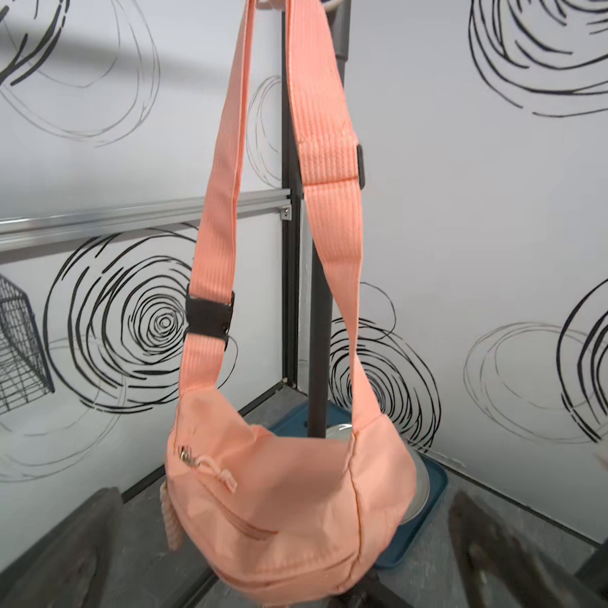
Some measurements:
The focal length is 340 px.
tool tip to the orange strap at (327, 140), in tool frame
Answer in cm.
2.7cm right, 7.9cm up, 17.9cm forward
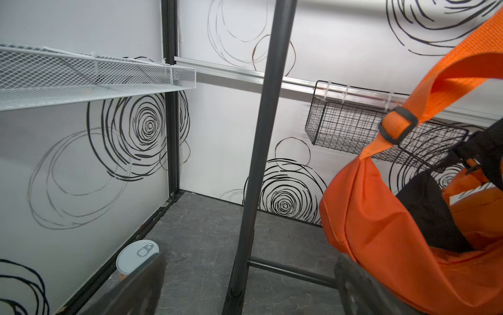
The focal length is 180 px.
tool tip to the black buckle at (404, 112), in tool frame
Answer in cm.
15.4cm right, 4.9cm up, 11.3cm forward
